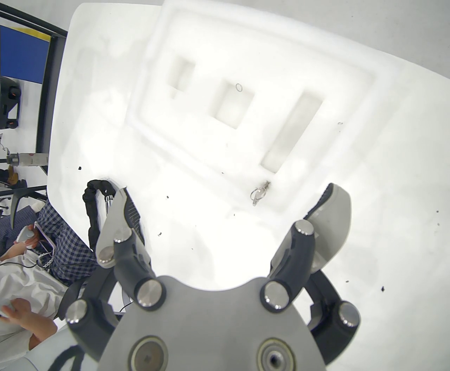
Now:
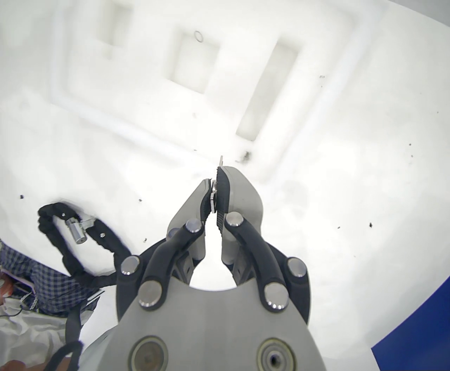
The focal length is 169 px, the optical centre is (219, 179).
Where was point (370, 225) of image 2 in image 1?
[382, 288]
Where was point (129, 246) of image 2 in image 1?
[145, 235]
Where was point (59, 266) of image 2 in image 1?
[84, 234]
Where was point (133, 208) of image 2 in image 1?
[159, 202]
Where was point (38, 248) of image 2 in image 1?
[74, 213]
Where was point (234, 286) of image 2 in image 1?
hidden
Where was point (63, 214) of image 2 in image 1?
[106, 191]
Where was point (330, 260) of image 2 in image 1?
hidden
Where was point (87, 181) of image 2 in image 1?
[133, 169]
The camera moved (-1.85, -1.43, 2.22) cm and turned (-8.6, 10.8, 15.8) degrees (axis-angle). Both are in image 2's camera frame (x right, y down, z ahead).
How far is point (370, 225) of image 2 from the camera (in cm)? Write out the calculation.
Match in image 1: (382, 288)
Lens distortion: too large to triangulate
Depth by eye ≈ 22.3 cm
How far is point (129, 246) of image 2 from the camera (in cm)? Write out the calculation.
Match in image 1: (145, 235)
Lens distortion: small
Without the rotation = (145, 235) rotated by (8.6, -10.8, -15.8) degrees = (125, 235)
Parallax in y = 235 - 246 = -11 px
Pixels from centre = 235 - 179 = 56 px
Depth = (focal length × move down - pixels from centre × move ahead) / parallax = (169 × (-1.43) - 56 × 2.22) / (-11) = (-241.67 - 124.32) / (-11) = -365.99 / (-11) = 33.3 cm
